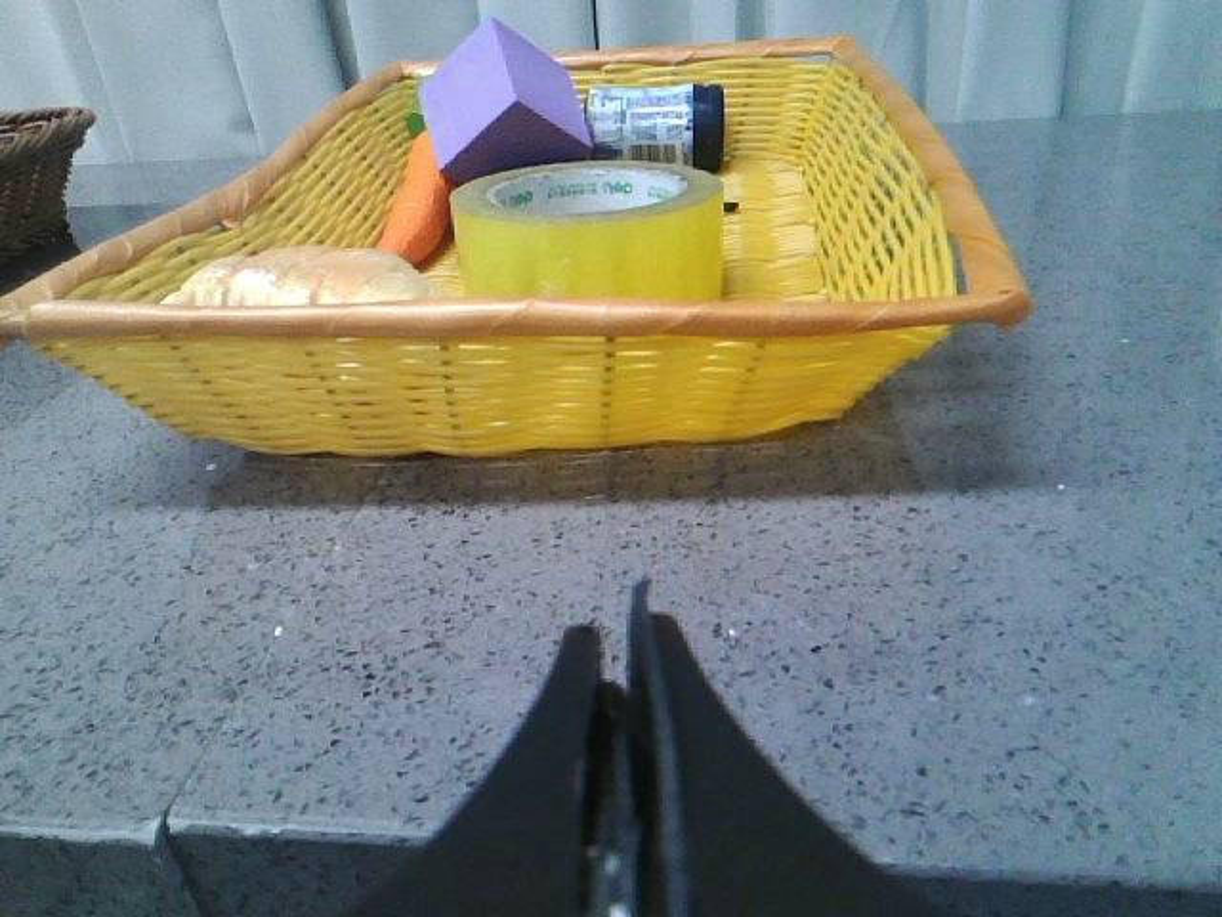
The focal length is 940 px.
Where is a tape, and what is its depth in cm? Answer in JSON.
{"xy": [587, 228], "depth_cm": 33.7}
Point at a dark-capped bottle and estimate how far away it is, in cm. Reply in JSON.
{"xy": [657, 127], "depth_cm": 53.3}
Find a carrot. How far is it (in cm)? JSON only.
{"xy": [415, 197], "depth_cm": 47.3}
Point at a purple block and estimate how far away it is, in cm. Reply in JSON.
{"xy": [501, 100], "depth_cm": 46.3}
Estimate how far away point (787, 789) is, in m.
0.077
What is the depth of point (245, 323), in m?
0.261
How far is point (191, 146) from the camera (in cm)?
77.6
